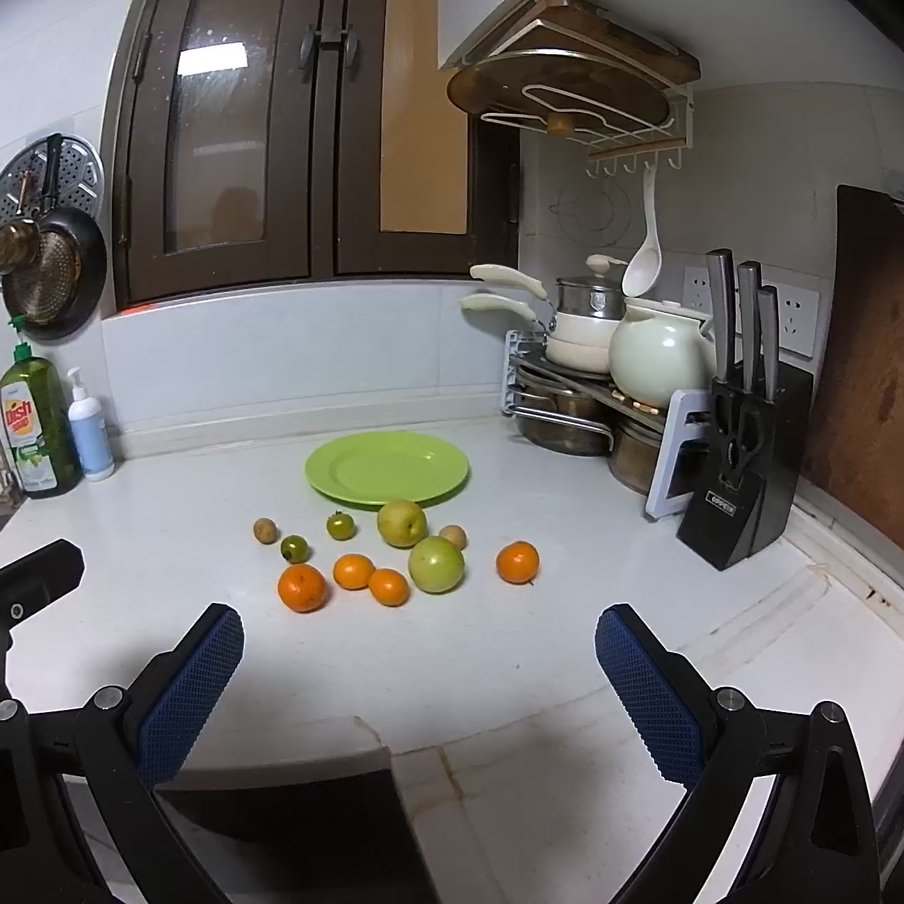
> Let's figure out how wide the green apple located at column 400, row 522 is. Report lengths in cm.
4.9 cm
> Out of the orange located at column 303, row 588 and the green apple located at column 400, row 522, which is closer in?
the orange
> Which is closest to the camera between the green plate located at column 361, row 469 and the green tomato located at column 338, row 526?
the green tomato
